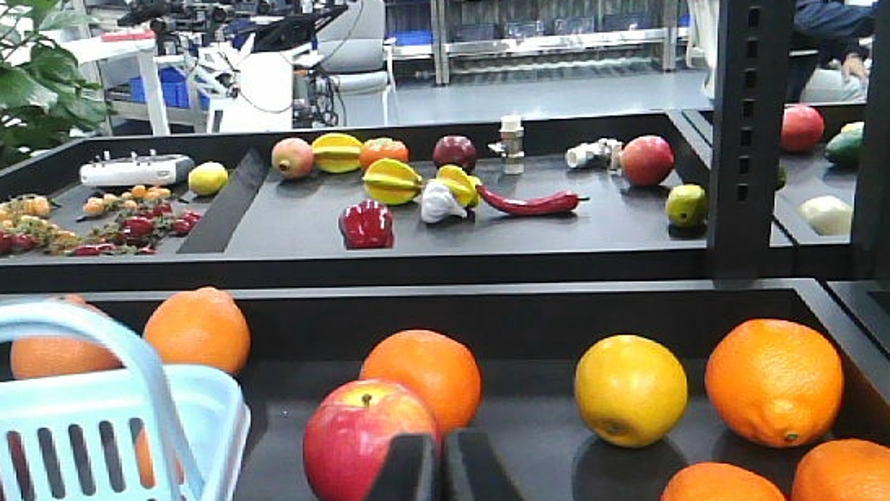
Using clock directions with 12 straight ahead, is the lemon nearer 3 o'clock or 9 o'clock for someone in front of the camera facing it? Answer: 9 o'clock
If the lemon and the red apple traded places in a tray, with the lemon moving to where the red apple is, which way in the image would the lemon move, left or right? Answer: left
